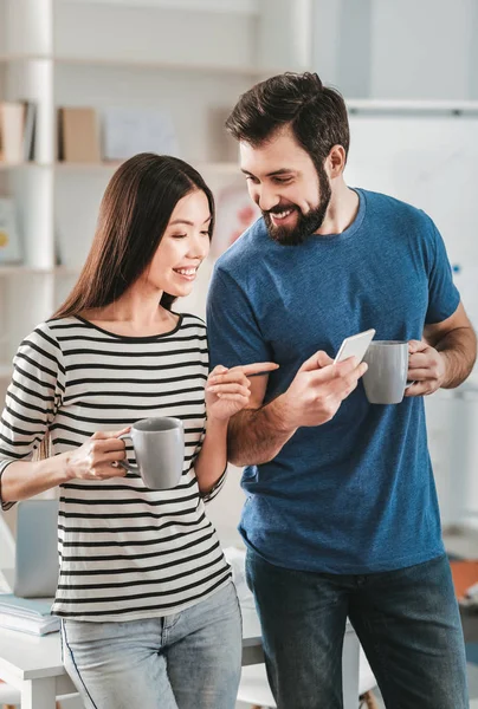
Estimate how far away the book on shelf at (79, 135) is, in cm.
474.2
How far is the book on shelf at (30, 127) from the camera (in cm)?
474.0
